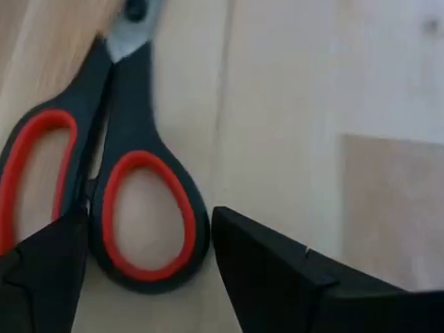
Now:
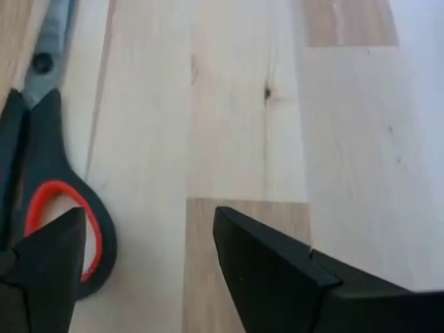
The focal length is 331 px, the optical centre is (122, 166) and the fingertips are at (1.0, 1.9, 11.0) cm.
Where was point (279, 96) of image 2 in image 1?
[441, 29]
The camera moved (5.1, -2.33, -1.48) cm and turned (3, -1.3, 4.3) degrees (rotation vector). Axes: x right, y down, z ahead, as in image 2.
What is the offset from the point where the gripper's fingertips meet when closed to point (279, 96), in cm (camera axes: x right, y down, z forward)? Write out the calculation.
Match in image 1: (441, 29)
Lens distortion: small
Corrected for the turn = (441, 29) rotated by (-3, 1.3, -4.3) degrees = (438, 23)
Parallax in x = 438 - 279 = 159 px
Pixels from centre = 438 - 122 = 316 px
Depth = (focal length * move right - pixels from centre * move ahead) / parallax = (331 * 5.1 - 316 * (-1.48)) / 159 = (1688.1 - (-467.68)) / 159 = 2155.78 / 159 = 13.6 cm
Right of the camera = (x - centre x) * depth / focal length = (279 - 122) * 13.6 / 331 = 6.5 cm
Down from the camera = (y - centre y) * depth / focal length = (96 - 166) * 13.6 / 331 = -2.9 cm
Offset = (right, down, depth) - fingertips = (6.5, -2.9, 13.6) - (1.0, 1.9, 11.0) = (5.5, -4.8, 2.6) cm
Between the fingers? no
